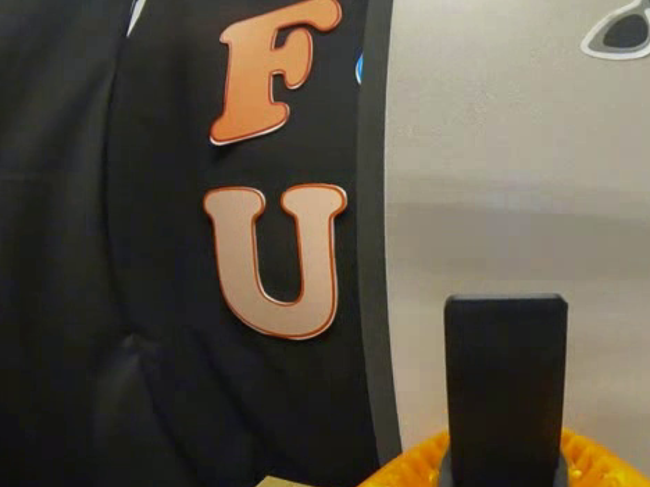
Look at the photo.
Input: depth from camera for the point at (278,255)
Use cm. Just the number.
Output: 78.7
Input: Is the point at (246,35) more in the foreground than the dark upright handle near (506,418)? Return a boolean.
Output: false
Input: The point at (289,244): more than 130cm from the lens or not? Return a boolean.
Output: false
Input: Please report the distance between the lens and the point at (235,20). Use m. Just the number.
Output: 0.832
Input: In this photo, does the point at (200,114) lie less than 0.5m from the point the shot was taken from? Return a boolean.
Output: false
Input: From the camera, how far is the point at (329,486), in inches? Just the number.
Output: 30.3
